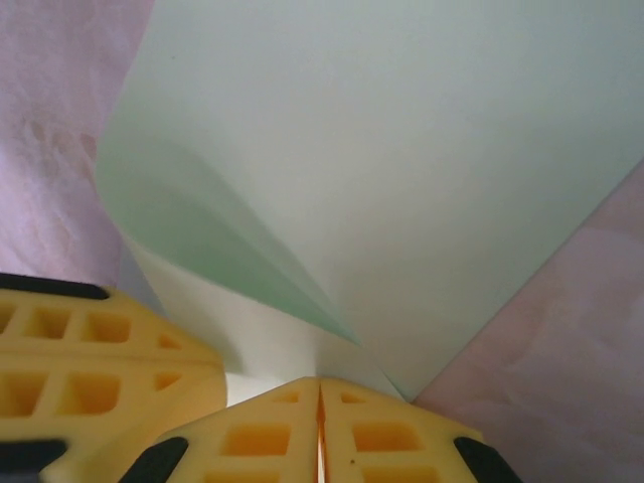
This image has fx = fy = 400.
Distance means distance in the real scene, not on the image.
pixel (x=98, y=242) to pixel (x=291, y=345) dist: 8.5 cm
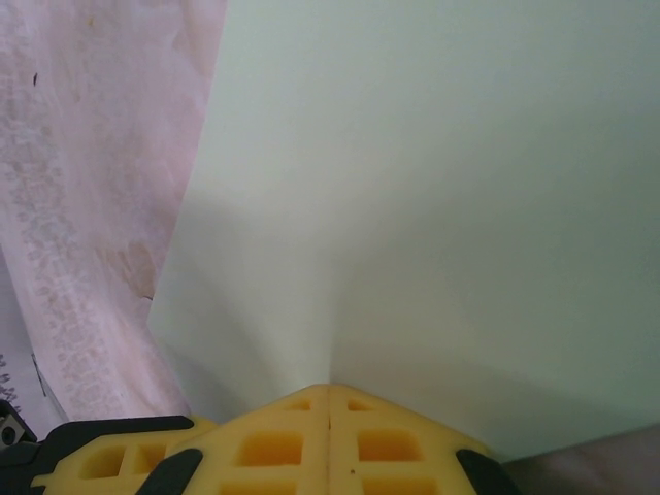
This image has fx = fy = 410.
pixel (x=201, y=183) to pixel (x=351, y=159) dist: 5.6 cm
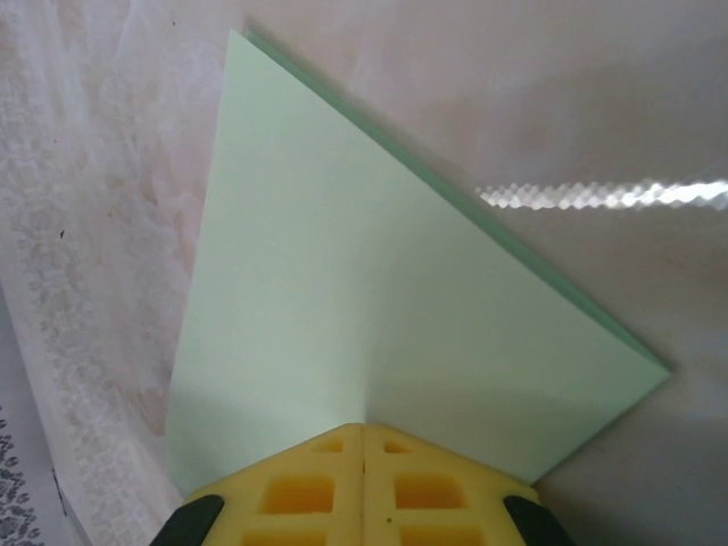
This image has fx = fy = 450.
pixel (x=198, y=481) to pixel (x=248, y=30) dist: 16.4 cm
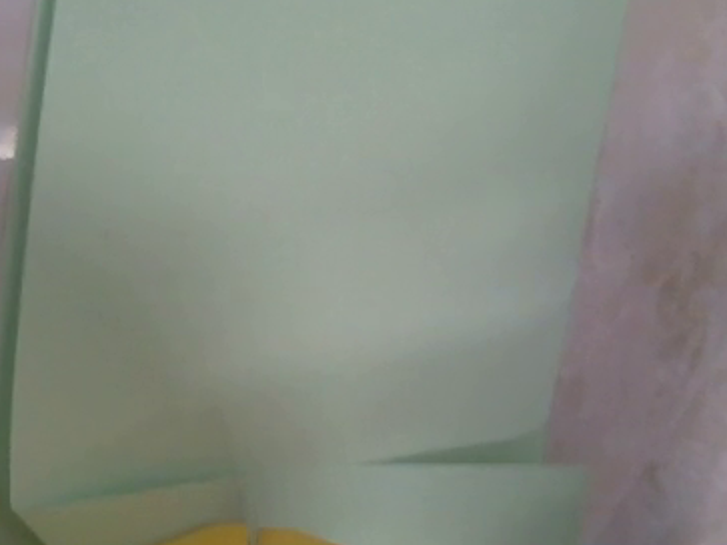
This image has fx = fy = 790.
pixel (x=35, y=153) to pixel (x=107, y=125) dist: 0.8 cm
